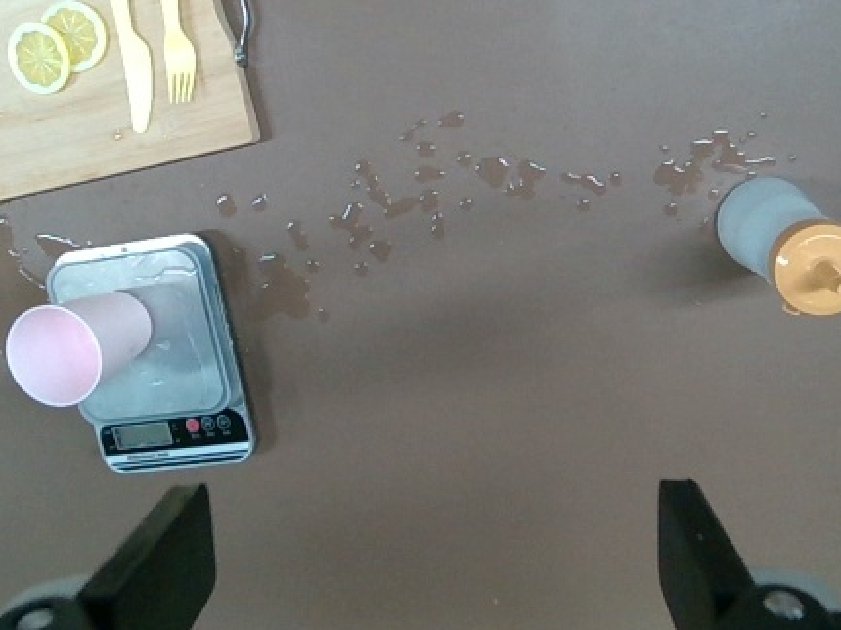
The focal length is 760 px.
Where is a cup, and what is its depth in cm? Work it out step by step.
Location: (63, 349)
Opposite edges: (71, 301), (89, 394)
Apparent size = sqrt((89 - 71)^2 + (394 - 301)^2) = 95 px
Physical size ≈ 6.8 cm
Depth = focal length * physical size / apparent size = 760 * 6.8 / 95 = 54.4 cm
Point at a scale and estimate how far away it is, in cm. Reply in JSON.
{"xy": [173, 409], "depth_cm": 63.7}
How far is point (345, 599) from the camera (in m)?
0.689
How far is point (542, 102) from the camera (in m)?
0.588
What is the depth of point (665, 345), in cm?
60.6
